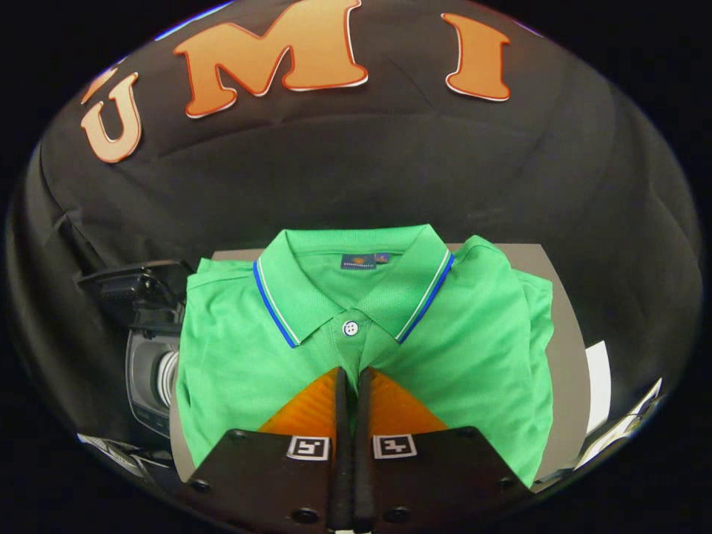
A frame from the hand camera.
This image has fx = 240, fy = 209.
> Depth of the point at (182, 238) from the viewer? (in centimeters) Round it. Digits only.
64
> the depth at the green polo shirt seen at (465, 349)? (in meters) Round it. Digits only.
0.13
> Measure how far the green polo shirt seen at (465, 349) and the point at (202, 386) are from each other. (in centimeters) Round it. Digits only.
17
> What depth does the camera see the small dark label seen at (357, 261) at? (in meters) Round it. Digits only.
0.18
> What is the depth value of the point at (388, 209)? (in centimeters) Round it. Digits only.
63
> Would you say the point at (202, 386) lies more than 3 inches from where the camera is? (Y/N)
Y.
